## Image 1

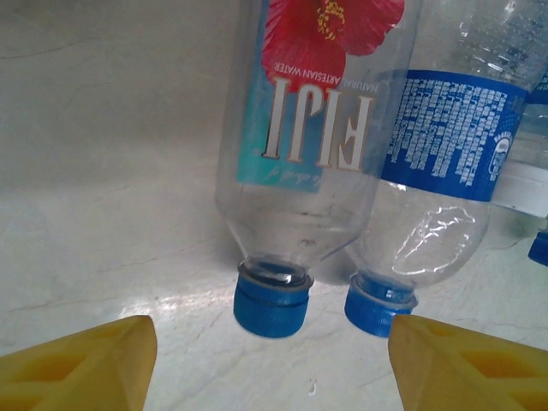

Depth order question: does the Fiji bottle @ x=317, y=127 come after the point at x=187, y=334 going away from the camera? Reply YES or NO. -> NO
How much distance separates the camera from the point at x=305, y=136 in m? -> 0.104 metres
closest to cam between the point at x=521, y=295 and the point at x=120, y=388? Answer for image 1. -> the point at x=120, y=388
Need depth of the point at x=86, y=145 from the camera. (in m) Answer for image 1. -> 0.132 metres
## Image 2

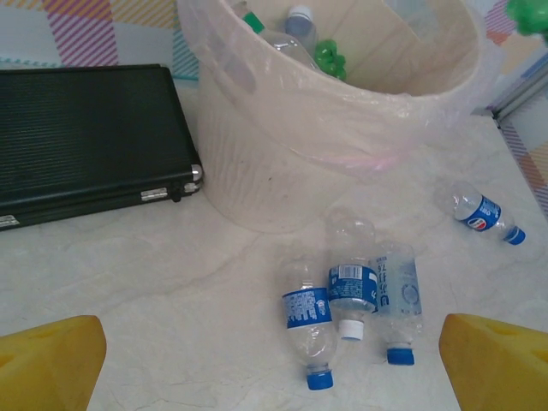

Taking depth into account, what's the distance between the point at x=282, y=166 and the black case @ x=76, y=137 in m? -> 0.272 metres
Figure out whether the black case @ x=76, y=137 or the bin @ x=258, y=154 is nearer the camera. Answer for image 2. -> the bin
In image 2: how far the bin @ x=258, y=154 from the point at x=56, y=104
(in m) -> 0.293 metres
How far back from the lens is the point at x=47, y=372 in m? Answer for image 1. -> 0.070 metres
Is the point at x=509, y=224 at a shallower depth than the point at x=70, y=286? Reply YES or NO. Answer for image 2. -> NO
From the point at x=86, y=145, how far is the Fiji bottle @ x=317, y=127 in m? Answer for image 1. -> 0.092 metres
